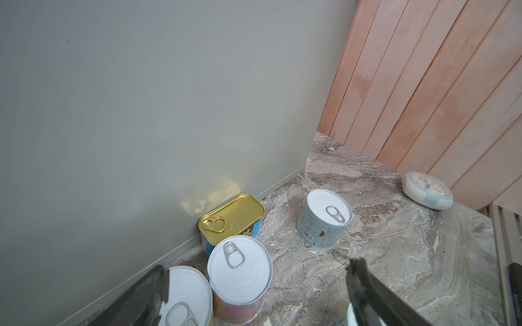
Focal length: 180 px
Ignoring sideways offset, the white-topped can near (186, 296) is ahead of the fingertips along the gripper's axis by 5 centimetres.
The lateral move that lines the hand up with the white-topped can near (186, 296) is 7 centimetres to the left.
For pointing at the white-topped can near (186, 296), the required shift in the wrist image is down.
